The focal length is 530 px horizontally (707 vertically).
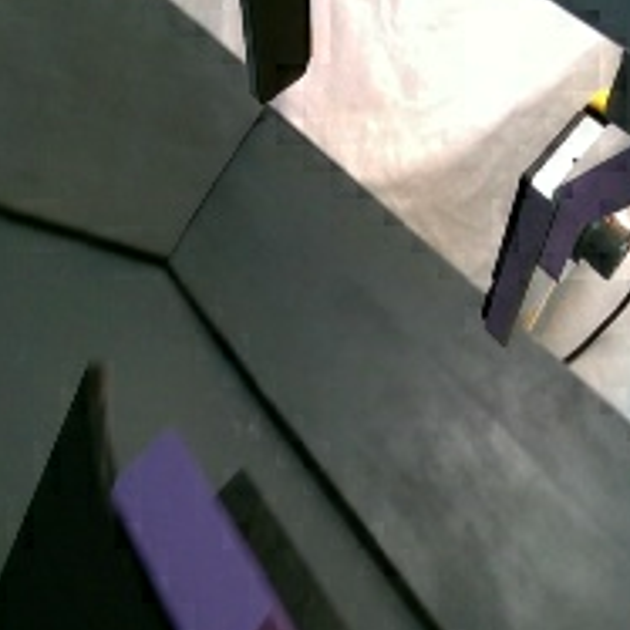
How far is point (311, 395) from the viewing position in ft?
1.364

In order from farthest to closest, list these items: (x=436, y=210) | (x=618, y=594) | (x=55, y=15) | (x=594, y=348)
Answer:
(x=436, y=210), (x=594, y=348), (x=55, y=15), (x=618, y=594)

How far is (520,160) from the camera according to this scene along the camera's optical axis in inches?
21.24

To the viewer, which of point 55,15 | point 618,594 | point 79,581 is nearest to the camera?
point 79,581

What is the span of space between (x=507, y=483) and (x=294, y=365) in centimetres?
17.5

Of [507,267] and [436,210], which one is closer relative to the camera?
[507,267]

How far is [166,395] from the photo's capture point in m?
0.353

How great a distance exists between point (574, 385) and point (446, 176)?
24.2cm

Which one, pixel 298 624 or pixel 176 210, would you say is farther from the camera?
pixel 176 210

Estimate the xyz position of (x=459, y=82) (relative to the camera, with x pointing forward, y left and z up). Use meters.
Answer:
(0.592, -0.168, 0.202)

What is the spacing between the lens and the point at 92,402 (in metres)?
0.171

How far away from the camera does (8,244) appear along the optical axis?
37.0 centimetres

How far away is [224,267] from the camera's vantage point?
49.6 centimetres

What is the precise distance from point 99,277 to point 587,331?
1.483ft

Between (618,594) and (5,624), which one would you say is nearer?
(5,624)

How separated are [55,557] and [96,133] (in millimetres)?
341

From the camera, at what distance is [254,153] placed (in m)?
0.590

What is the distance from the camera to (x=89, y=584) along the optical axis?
0.163 metres

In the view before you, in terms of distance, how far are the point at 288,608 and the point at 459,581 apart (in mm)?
155

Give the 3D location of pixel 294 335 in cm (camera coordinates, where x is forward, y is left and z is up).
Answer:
(44.8, 1.6, -1.2)

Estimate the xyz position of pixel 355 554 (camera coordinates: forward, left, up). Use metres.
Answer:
(0.350, -0.027, -0.118)

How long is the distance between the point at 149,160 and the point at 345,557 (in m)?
0.322

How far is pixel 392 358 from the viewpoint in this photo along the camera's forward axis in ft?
1.418
